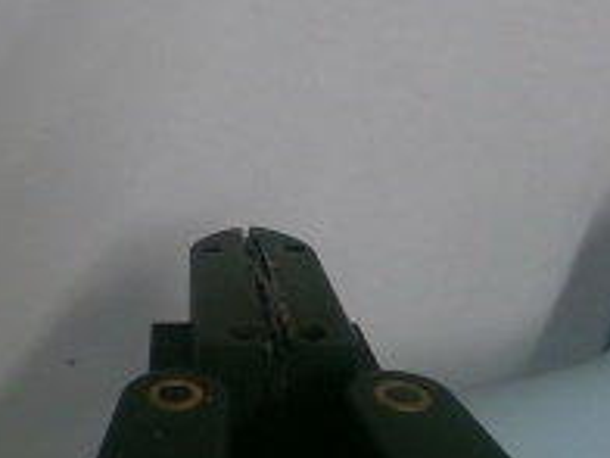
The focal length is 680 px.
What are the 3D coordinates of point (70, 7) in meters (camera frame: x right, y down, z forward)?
(-0.047, -0.044, 0.129)

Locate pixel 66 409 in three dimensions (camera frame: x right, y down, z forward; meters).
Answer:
(-0.040, 0.031, 0.109)

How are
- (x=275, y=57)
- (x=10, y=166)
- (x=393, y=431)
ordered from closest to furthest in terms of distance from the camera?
1. (x=393, y=431)
2. (x=10, y=166)
3. (x=275, y=57)

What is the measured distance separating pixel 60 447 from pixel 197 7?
89mm

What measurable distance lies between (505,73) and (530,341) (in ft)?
0.184

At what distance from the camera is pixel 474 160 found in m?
0.144

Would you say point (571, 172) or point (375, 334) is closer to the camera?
point (375, 334)

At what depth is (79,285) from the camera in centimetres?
11.5

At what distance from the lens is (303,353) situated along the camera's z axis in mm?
77

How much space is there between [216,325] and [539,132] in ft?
0.318

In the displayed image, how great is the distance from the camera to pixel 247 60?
0.136m

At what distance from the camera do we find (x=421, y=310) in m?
0.132

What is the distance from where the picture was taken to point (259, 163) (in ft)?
0.430

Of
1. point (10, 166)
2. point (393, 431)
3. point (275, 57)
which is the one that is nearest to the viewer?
point (393, 431)

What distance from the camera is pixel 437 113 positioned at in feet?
0.473

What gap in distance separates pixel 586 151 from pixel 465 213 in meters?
0.032

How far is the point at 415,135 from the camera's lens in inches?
5.57

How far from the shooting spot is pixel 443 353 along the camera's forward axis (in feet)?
0.428

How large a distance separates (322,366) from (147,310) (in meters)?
0.050

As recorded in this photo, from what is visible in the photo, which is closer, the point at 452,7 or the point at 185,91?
the point at 185,91

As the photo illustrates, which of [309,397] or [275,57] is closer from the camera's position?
[309,397]

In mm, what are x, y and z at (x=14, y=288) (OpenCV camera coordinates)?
(-51, 10, 112)

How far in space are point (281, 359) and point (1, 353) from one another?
5.9 centimetres
